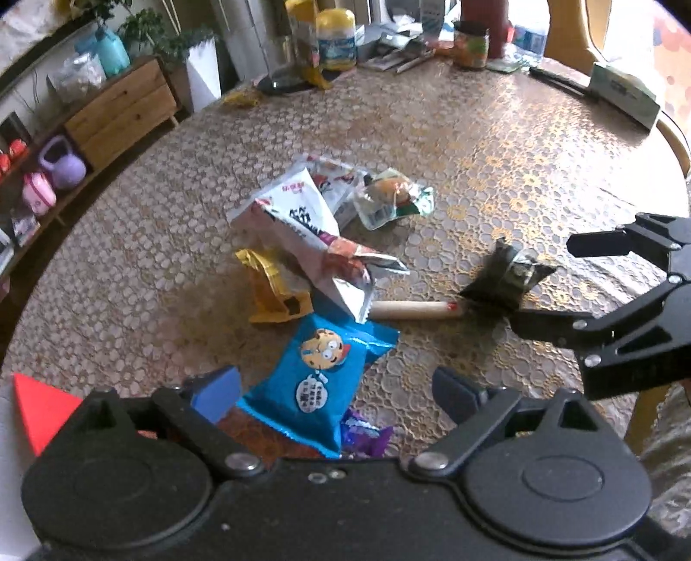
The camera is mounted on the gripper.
Point to a yellow packet, then give the depth in cm.
(272, 289), 20.5 centimetres
Where in the image can you see a white packet?
(298, 225)
Tell me the distance from the viewpoint to the sausage stick. Reply in plain English.
It's about 21.6 centimetres away.
